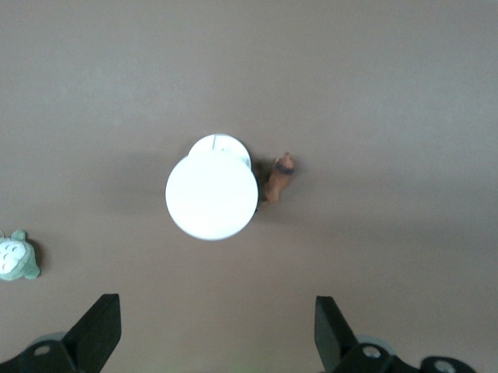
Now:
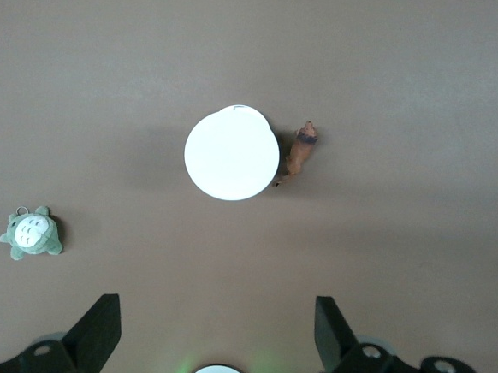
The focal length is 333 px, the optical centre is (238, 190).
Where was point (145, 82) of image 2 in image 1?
[125, 108]
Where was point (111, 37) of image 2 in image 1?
[91, 63]
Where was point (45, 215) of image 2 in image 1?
[22, 239]
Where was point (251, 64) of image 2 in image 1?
[231, 93]
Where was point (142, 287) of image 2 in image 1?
[122, 309]
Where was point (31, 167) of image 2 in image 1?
[7, 191]
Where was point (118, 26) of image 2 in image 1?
[98, 53]
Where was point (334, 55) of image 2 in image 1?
[312, 87]
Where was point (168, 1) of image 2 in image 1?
[149, 29]
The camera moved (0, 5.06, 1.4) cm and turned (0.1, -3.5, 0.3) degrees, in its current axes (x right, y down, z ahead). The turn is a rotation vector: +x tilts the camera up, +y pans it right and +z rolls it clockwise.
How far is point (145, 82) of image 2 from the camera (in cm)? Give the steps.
In image 1: (125, 108)
Lens distortion: small
Corrected for the turn = (125, 108) rotated by (-0.1, 3.5, -0.3) degrees = (147, 111)
Parallax in y = 111 − 82 = 29 px
Pixels from centre = 111 − 190 = -79 px
Depth = (focal length × move down − pixels from centre × move ahead) ÷ parallax = (333 × 5.06 − (-79) × 1.4) ÷ 29 = (1684.98 − (-110.6)) ÷ 29 = 1795.58 ÷ 29 = 61.9 cm
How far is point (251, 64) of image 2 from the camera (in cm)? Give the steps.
In image 1: (231, 93)
Lens distortion: small
Corrected for the turn = (231, 93) rotated by (-0.1, 3.5, -0.3) degrees = (251, 94)
Parallax in y = 94 − 64 = 30 px
Pixels from centre = 94 − 190 = -96 px
Depth = (focal length × move down − pixels from centre × move ahead) ÷ parallax = (333 × 5.06 − (-96) × 1.4) ÷ 30 = (1684.98 − (-134.4)) ÷ 30 = 1819.38 ÷ 30 = 60.6 cm
